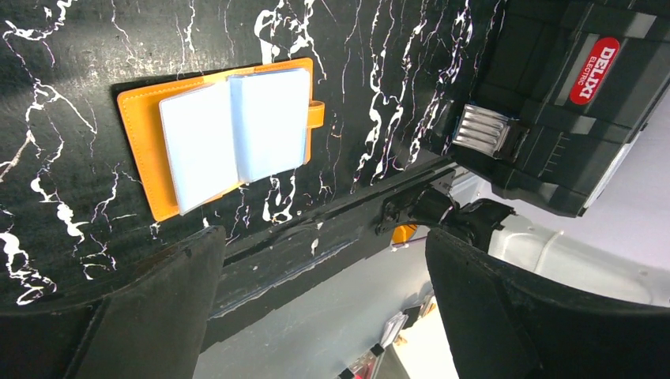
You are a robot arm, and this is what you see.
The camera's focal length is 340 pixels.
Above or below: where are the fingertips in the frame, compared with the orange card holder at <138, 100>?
below
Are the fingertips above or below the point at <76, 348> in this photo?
above
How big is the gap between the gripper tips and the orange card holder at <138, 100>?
around 6.2 inches
